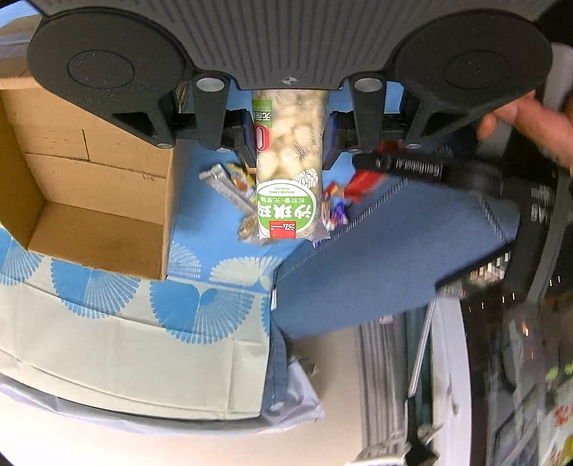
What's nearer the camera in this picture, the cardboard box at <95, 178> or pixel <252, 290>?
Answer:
The cardboard box at <95, 178>
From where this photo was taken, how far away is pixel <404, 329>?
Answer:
About 81.8cm
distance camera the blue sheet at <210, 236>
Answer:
About 53.3cm
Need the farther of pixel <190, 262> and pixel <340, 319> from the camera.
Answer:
Pixel <190, 262>
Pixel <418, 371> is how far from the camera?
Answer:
About 64.2cm
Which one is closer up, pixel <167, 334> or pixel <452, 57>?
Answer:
Pixel <452, 57>
